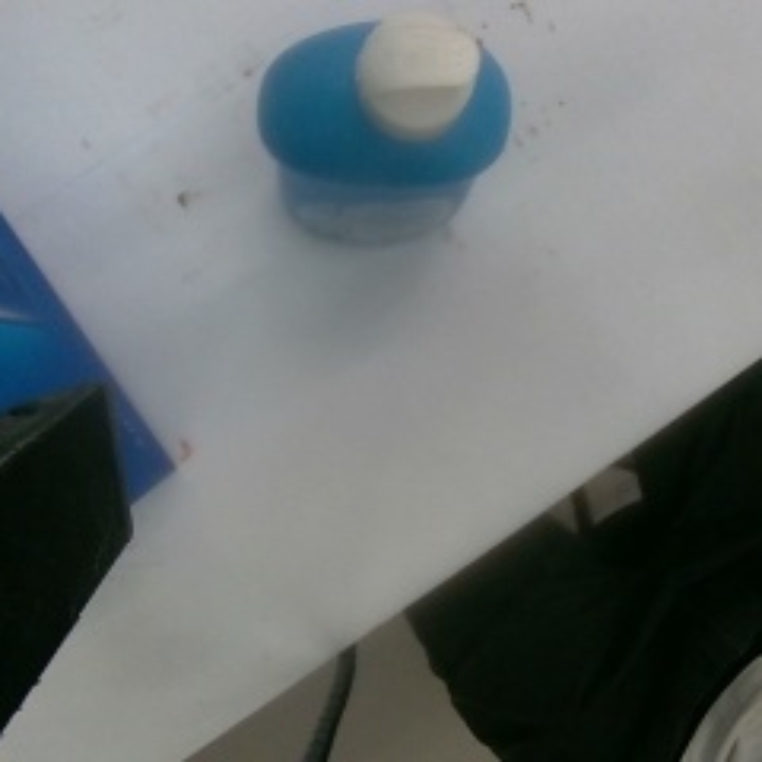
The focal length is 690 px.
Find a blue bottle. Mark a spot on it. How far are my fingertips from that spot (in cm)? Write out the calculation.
Where the fingertips would meet: pixel (453, 427), depth: about 11.4 cm
Blue bottle: pixel (385, 128), depth: about 20.0 cm
Forward = object depth - fingertip depth = 20.0 - 11.4 = 8.6 cm
Right of the fingertips: about -1.2 cm
Down from the fingertips: about -8.1 cm
Distance = sqrt(forward^2 + right^2 + down^2) = sqrt(8.6^2 + (-1.2)^2 + (-8.1)^2) = 11.9 cm
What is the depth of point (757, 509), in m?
0.530
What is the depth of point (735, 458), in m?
0.529
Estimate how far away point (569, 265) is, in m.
0.391
